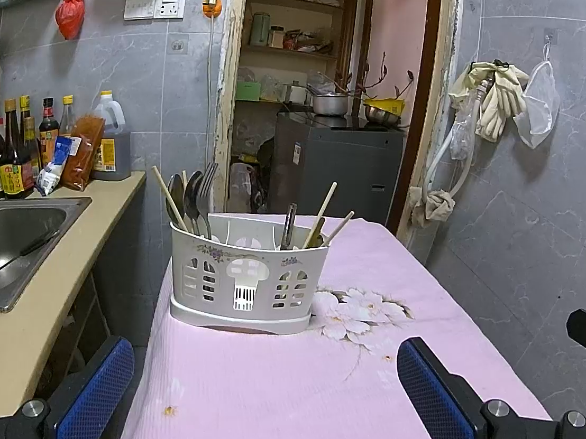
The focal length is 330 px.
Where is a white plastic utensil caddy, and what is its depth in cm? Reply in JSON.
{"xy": [239, 281], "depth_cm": 36.8}
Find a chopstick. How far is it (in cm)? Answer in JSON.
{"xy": [181, 226], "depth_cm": 36.3}
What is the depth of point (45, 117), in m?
0.73
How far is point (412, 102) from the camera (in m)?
1.32
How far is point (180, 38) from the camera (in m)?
0.74
